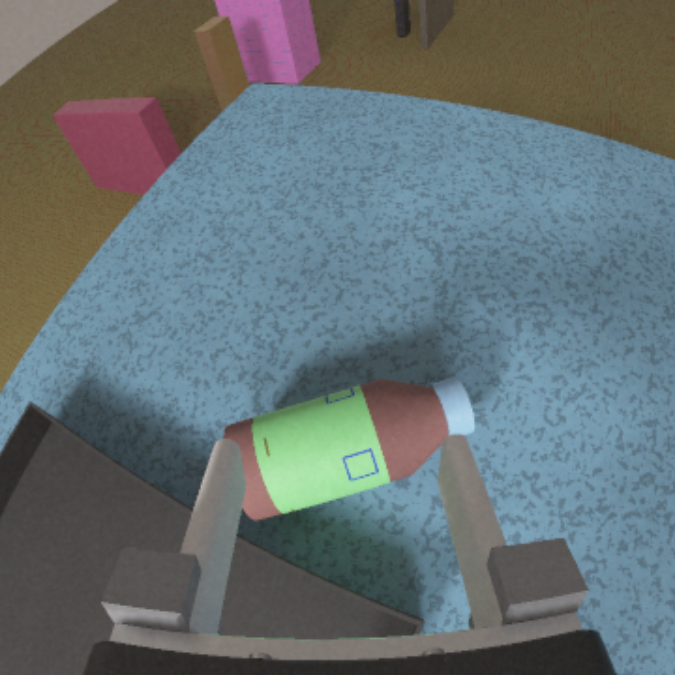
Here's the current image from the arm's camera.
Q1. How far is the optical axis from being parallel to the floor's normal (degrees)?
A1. 32

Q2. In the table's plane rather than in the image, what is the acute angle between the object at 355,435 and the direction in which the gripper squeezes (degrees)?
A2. 14

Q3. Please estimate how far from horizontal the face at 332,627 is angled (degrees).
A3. 0

